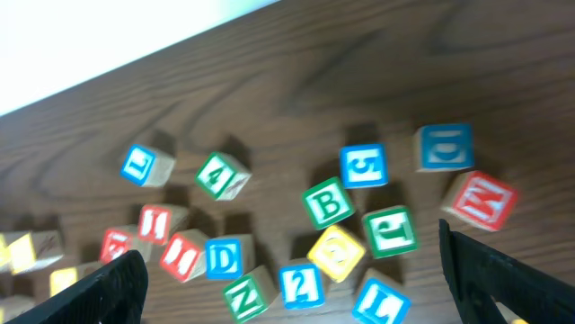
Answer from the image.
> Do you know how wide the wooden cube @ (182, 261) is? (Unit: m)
0.037
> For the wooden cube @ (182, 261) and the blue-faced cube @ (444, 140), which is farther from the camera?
wooden cube
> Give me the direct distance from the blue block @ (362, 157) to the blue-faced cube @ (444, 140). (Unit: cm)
5.6
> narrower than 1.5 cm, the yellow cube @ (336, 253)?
No
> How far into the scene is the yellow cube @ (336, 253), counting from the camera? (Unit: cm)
20.9
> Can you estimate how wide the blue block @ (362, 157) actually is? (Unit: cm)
3.3
